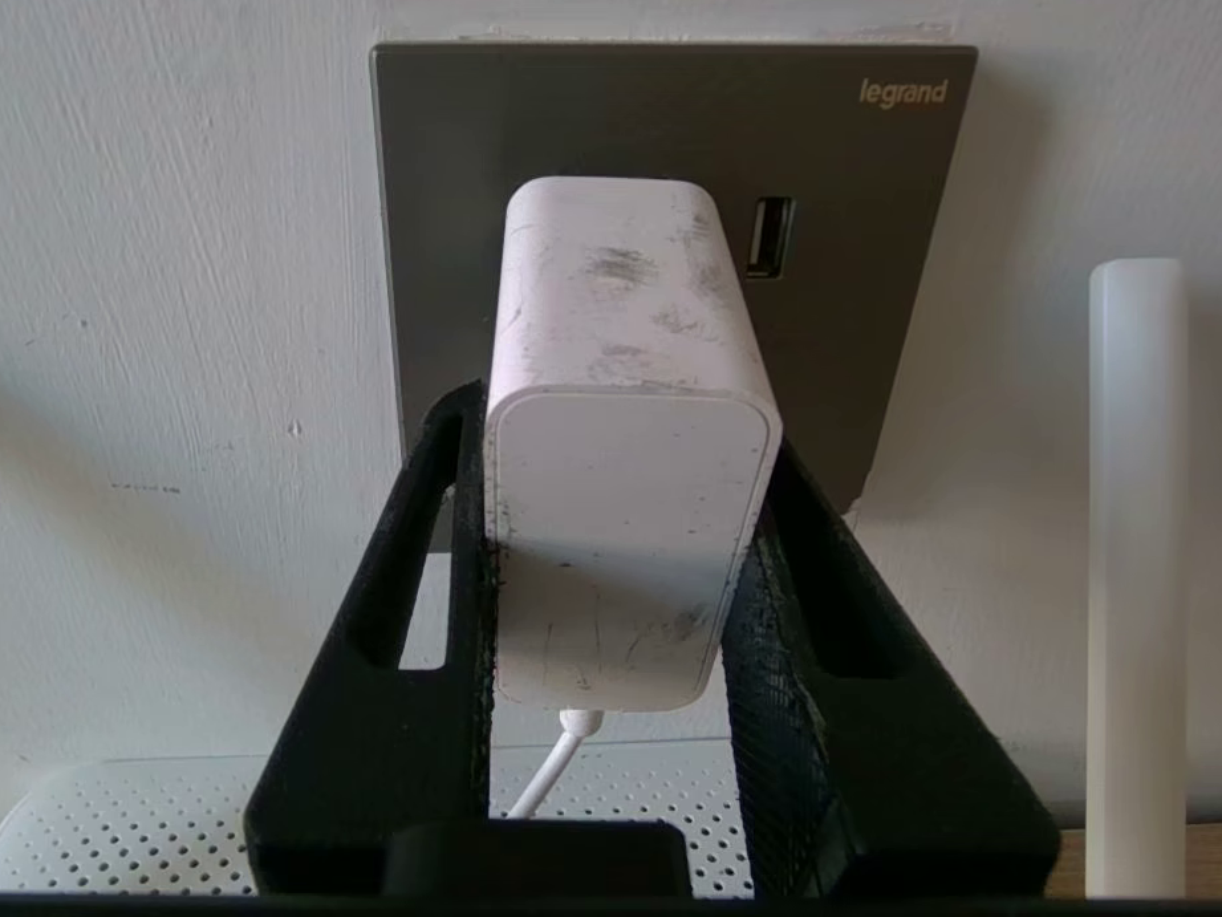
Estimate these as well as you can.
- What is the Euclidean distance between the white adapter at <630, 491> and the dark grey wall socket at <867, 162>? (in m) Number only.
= 0.073
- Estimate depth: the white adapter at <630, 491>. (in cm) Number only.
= 9.6
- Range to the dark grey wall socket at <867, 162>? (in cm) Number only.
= 13.3
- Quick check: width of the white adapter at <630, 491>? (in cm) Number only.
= 3.1
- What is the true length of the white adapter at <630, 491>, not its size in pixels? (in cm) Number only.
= 7.4
